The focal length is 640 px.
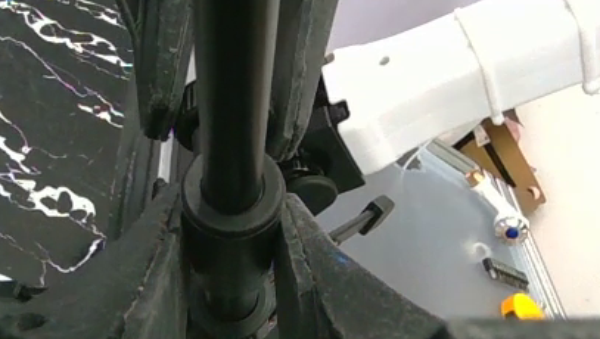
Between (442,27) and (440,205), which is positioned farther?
(440,205)

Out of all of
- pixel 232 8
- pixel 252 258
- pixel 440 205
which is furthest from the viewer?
pixel 440 205

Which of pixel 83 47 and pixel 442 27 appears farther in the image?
pixel 83 47

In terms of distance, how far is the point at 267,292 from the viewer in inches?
5.71

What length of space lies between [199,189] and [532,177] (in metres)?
2.723

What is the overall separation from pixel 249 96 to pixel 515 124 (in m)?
2.987

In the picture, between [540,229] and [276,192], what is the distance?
2686 millimetres

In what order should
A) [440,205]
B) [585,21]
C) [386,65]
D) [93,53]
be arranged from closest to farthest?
[585,21], [386,65], [93,53], [440,205]

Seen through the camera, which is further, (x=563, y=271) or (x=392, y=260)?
(x=563, y=271)

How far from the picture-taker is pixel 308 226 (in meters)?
0.119

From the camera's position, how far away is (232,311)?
5.56 inches

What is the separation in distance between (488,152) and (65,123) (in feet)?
8.082

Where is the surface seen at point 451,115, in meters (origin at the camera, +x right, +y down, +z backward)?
(0.086, -0.031, -0.370)

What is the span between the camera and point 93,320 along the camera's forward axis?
0.075 metres

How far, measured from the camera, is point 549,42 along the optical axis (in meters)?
0.344

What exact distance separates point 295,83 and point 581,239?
8.488 feet

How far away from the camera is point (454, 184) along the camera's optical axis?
837mm

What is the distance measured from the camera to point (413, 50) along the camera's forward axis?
36.8cm

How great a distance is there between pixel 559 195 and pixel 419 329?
2.758 metres

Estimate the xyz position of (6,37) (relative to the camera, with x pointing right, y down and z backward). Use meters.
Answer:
(-0.211, -0.094, -0.435)

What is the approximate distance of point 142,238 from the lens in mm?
109

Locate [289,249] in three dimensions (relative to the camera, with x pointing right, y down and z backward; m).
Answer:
(-0.002, 0.013, -0.109)

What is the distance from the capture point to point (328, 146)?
1.202ft
